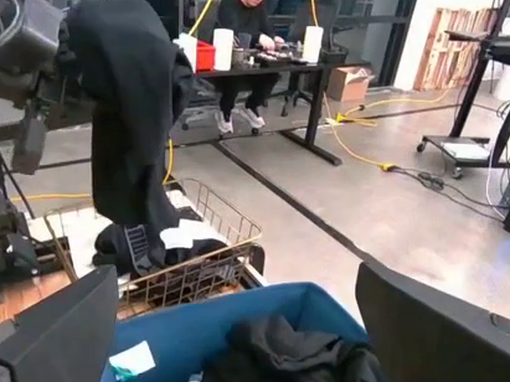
How far are you from the black cloth near (293,381)? Measure from the fingertips. [cm] Answer: about 33.0 cm
How far are you from the black fabric near (137,79)? Measure from the fingertips. [cm] Answer: about 30.9 cm
